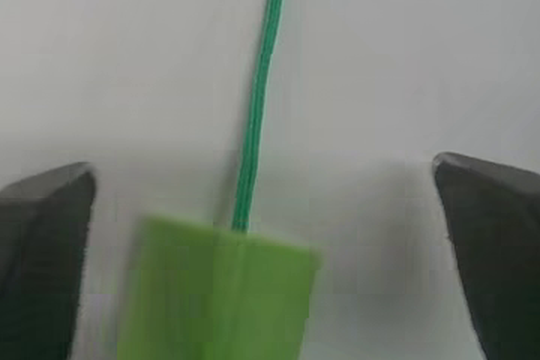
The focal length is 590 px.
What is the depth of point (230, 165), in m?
0.106
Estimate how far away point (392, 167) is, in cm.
10.6
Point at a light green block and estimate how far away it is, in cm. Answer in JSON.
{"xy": [218, 302], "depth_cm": 8.5}
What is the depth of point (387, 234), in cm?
10.4
